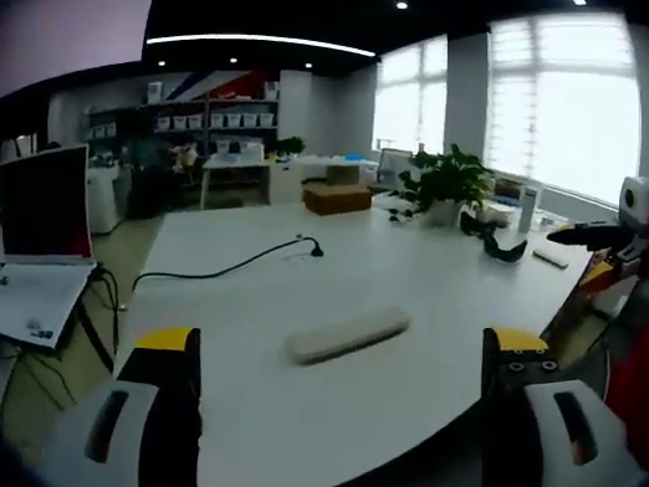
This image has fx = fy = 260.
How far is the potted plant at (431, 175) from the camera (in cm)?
118.7
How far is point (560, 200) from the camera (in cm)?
192.1
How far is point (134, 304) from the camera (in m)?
0.418
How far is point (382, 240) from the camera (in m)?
0.948
